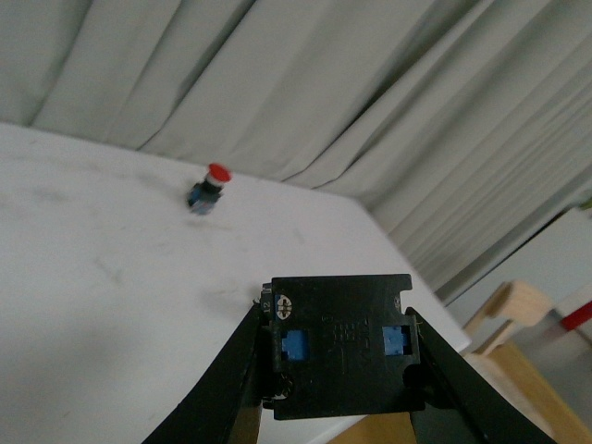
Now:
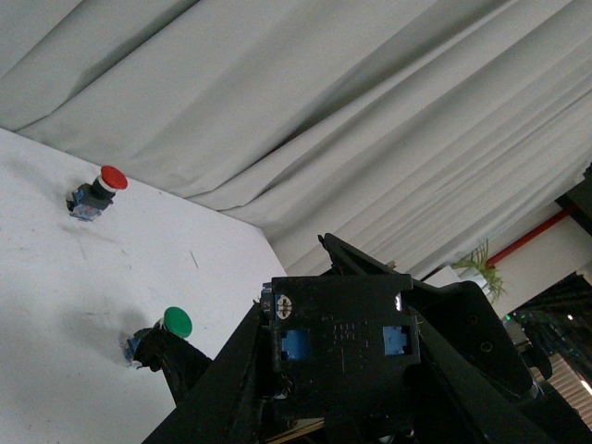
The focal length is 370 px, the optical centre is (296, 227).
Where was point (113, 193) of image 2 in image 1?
[220, 187]
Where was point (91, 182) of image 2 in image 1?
[201, 181]
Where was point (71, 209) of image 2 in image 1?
[191, 206]
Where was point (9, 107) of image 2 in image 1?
[131, 131]
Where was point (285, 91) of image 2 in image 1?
[358, 56]
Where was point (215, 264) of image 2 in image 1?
[319, 238]
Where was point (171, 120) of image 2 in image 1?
[257, 111]
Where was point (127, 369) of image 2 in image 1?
hidden
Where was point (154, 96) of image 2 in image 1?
[239, 92]
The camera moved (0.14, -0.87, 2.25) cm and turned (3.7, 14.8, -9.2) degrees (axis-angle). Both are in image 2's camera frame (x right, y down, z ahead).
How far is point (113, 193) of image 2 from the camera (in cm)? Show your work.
Match in image 1: (220, 187)
Lens distortion: small
Corrected for the turn = (220, 187) rotated by (-3.7, -14.8, 9.2) degrees = (120, 188)
Parallax in x = 120 − 113 = 7 px, too small to triangulate
Estimated depth ≈ 48.4 cm
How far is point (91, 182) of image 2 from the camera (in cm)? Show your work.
Match in image 1: (201, 181)
Lens distortion: small
Corrected for the turn = (201, 181) rotated by (-3.7, -14.8, 9.2) degrees = (99, 177)
Parallax in x = 99 − 91 = 8 px, too small to triangulate
Estimated depth ≈ 55.3 cm
